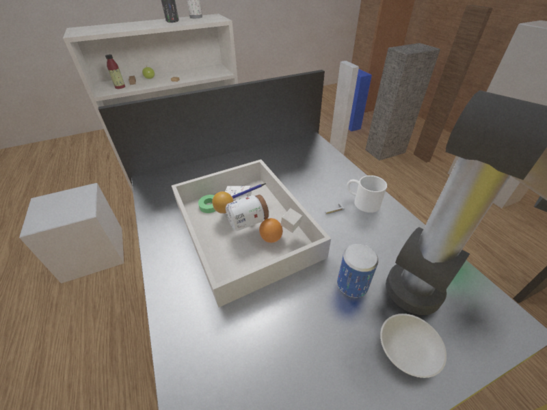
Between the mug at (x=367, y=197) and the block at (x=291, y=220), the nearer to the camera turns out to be the block.
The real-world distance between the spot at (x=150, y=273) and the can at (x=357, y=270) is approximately 50.2 centimeters.
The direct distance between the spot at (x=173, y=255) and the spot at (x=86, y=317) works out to 122.8 centimeters.
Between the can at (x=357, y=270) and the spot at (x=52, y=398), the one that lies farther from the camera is the spot at (x=52, y=398).
